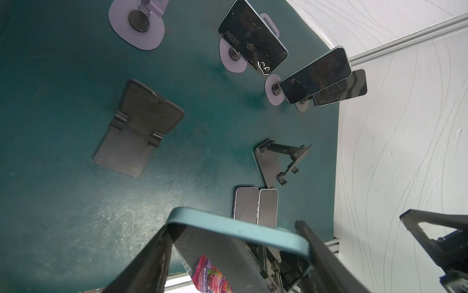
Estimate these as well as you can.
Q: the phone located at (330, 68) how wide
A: 6.8 centimetres
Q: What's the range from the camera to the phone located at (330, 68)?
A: 36.7 centimetres
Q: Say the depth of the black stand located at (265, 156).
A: 44.9 centimetres
